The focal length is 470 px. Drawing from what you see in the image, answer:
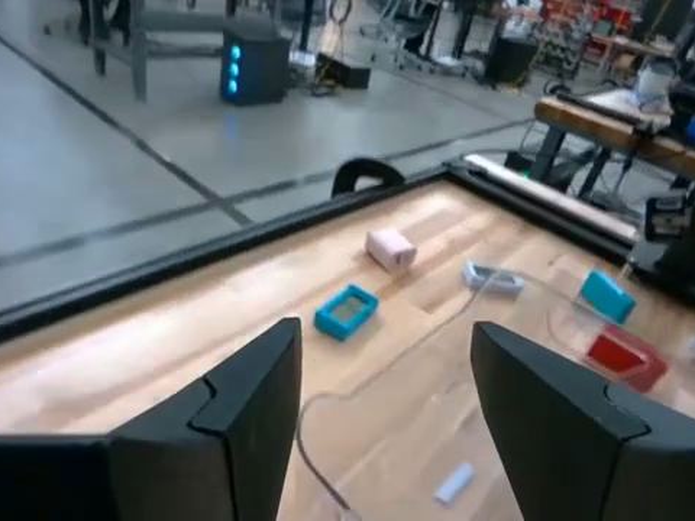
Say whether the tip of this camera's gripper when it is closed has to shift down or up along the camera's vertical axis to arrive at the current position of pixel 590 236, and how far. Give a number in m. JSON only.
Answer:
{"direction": "up", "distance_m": 0.056}

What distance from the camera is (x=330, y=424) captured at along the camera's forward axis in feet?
1.17

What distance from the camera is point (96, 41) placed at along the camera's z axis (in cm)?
384.9

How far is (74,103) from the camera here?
3173 mm

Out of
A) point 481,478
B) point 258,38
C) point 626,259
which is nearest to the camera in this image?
point 481,478

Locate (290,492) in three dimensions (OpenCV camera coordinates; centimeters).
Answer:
(-3.8, 15.4, 30.7)

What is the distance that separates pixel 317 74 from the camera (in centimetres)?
451.0

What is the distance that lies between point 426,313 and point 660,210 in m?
0.27

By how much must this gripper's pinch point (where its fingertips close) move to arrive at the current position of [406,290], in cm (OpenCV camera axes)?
(5.6, 1.3, 41.2)

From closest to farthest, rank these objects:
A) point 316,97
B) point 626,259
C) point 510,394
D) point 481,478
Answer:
point 510,394, point 481,478, point 626,259, point 316,97

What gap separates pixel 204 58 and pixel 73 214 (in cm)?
309.6

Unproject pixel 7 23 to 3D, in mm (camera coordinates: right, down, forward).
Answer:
(-3166, -2206, 4295)

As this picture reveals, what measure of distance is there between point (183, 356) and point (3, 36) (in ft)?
16.29

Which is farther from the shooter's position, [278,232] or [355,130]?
[355,130]

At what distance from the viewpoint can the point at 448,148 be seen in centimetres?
391.4

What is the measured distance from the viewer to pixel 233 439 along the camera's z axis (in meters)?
0.06

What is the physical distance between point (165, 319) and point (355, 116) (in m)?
3.91

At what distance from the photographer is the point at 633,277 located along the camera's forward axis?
0.66 meters

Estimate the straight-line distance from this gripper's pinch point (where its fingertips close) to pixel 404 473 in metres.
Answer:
0.26

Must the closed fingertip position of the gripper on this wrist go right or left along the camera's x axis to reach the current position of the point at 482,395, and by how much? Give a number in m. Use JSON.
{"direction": "right", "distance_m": 0.019}

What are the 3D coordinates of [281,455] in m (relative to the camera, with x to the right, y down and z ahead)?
(-0.012, 0.036, 0.087)

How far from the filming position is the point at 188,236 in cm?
215.4

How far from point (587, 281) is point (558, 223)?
0.17 m

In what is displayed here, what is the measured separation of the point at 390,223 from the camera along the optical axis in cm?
64.7

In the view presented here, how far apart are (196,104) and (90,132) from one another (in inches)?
39.22

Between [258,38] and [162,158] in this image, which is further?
[258,38]
